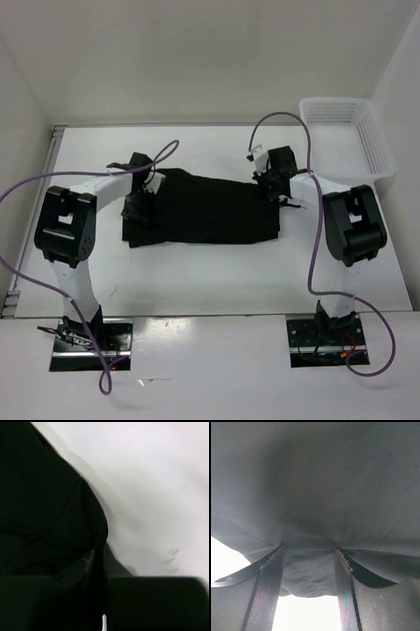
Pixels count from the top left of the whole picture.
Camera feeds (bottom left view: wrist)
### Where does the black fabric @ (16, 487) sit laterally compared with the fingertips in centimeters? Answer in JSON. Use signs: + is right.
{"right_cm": -7.1}

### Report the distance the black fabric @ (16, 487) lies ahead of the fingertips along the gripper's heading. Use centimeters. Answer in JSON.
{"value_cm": 3.4}

